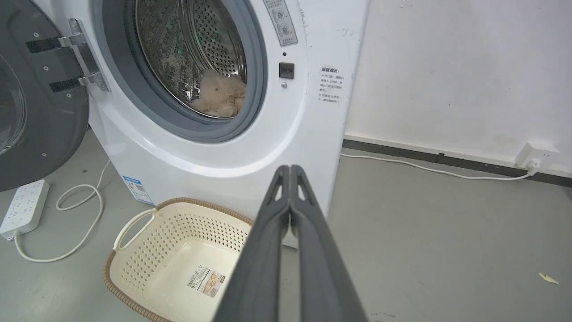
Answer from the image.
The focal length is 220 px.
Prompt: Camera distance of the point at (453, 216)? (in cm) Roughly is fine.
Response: Approximately 70 centimeters

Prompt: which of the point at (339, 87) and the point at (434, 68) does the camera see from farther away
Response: The point at (434, 68)

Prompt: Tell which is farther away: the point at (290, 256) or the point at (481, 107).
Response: The point at (481, 107)

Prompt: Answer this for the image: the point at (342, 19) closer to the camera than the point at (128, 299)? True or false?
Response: True

